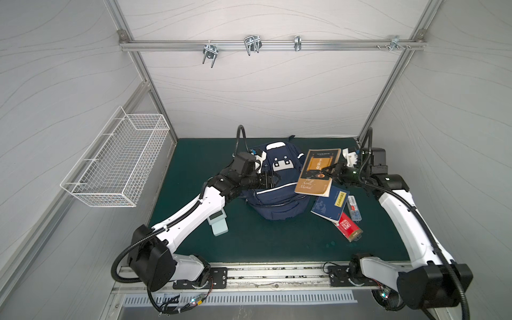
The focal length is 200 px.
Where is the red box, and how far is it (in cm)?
(349, 228), 87.2 cm
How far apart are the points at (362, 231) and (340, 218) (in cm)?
10.9
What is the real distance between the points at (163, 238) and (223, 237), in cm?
47.3
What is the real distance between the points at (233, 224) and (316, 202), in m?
0.415
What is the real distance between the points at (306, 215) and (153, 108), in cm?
95.8
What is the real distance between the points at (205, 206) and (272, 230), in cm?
47.4
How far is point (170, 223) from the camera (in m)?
0.436
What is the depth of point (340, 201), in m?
0.941
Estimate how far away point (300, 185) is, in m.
0.804
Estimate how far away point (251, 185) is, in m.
0.653
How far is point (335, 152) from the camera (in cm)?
77.0
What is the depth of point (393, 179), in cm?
53.7
